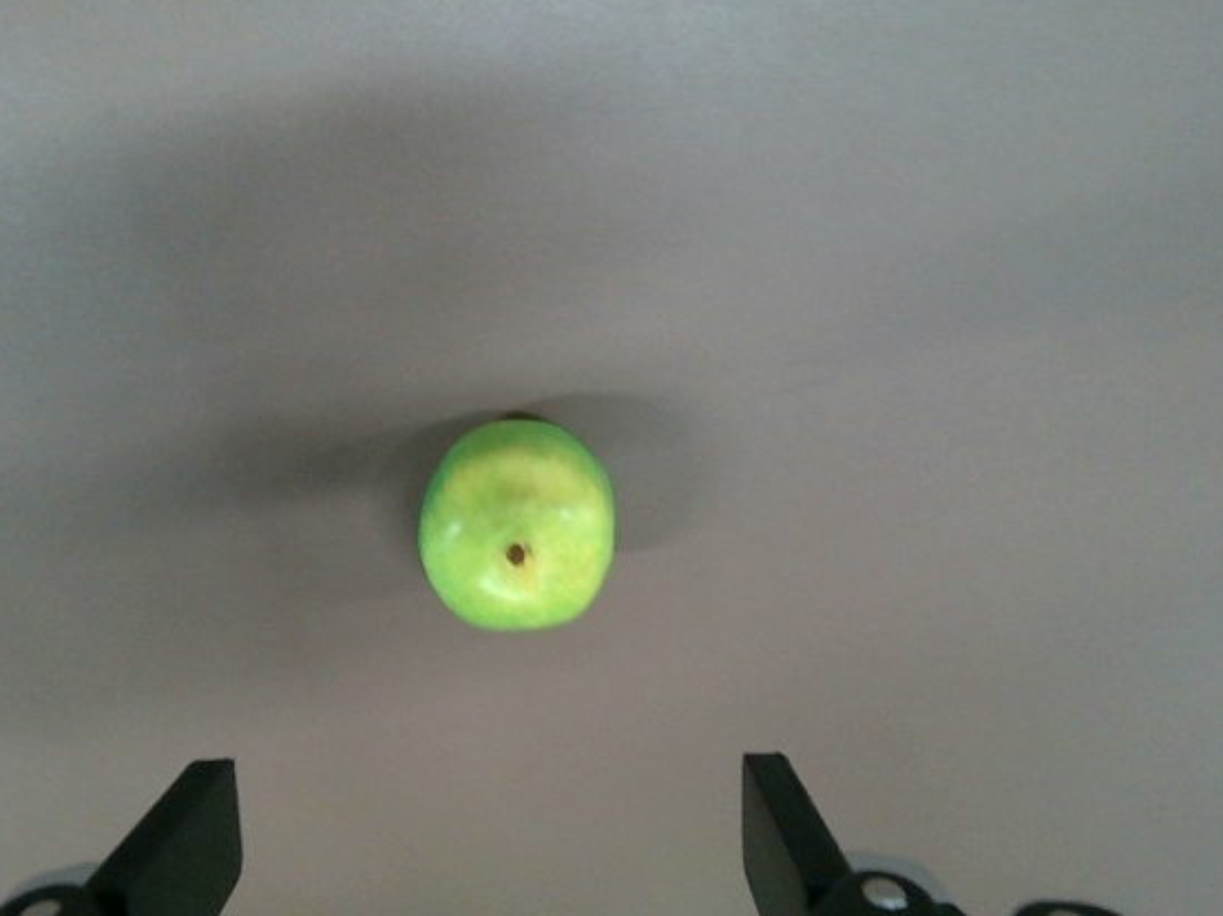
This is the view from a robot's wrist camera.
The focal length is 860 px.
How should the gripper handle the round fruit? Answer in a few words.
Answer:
Grip gently to avoid bruising.
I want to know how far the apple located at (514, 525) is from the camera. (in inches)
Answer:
Maybe 12.2 in.
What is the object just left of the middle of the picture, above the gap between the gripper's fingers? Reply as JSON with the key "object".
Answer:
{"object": "green apple"}
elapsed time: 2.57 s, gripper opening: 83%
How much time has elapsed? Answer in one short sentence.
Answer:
The elapsed time is 2.57 s.
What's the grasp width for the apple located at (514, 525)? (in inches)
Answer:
2.9 in, roughly.
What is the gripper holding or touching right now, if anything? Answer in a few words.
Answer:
Nothing, it's empty.
